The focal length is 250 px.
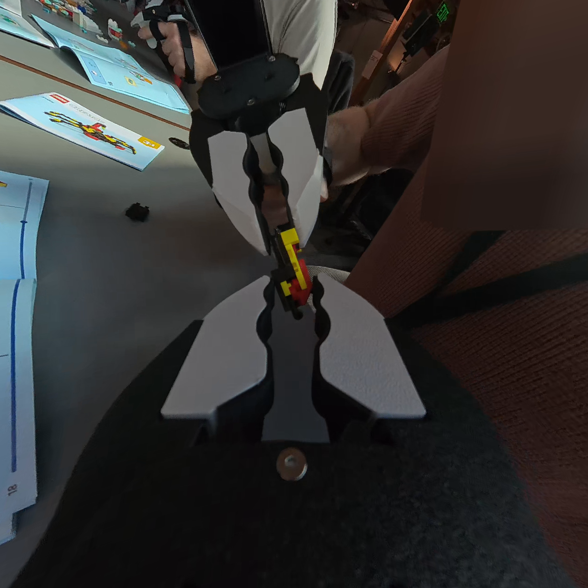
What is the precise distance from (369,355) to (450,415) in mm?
25

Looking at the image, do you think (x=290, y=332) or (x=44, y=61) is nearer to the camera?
(x=290, y=332)

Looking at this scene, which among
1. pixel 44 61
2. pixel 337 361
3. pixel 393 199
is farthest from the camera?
pixel 393 199

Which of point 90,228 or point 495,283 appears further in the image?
point 90,228

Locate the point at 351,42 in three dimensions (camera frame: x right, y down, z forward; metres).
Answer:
(1.159, -5.070, 4.977)

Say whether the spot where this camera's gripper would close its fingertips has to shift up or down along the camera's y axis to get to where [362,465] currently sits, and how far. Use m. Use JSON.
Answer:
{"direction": "down", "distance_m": 0.044}

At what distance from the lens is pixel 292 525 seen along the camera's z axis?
0.042 metres

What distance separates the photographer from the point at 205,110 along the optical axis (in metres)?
0.166

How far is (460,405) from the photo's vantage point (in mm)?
64

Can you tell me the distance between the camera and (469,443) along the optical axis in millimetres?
56

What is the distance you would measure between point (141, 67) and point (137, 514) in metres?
0.851

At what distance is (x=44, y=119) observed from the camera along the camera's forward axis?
0.276 metres

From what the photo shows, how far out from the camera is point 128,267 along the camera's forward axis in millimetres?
203

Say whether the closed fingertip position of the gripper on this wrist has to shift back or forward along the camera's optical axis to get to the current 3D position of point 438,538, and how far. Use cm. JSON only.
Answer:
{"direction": "back", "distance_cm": 10.3}

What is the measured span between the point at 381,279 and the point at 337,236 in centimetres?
223.1

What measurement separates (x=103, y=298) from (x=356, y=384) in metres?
0.189

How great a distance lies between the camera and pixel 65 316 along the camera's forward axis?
0.514 feet

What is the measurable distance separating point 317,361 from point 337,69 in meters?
1.036

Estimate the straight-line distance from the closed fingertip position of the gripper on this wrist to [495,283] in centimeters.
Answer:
13.4

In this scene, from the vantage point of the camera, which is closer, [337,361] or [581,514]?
[337,361]

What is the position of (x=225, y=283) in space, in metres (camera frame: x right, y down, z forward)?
(-0.069, -0.011, 0.247)

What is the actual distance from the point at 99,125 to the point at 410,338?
1.485ft

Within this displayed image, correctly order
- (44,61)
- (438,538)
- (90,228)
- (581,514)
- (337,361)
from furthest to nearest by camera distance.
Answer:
(44,61) > (90,228) > (581,514) > (337,361) > (438,538)

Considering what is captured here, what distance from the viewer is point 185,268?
0.767 ft

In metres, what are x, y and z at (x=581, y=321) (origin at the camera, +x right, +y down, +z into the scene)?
(0.153, 0.015, 0.131)

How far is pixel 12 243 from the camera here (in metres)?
0.155

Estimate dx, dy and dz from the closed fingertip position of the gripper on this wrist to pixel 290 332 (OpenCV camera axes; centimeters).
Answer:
(-0.3, 4.8, 10.1)
